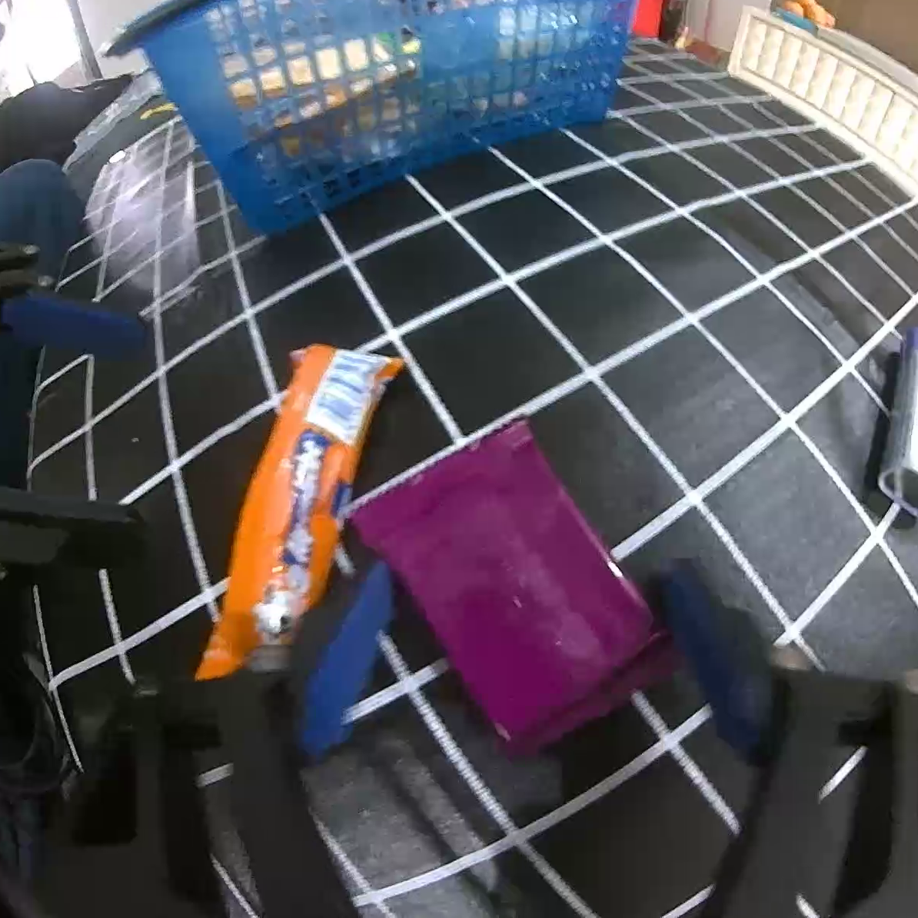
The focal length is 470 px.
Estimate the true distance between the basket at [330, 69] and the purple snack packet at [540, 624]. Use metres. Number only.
0.198
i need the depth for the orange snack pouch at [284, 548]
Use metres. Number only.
0.096
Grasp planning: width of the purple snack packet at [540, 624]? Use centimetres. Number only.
4.5
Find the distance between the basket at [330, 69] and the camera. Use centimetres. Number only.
12.3
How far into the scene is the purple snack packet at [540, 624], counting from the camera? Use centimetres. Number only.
10.4
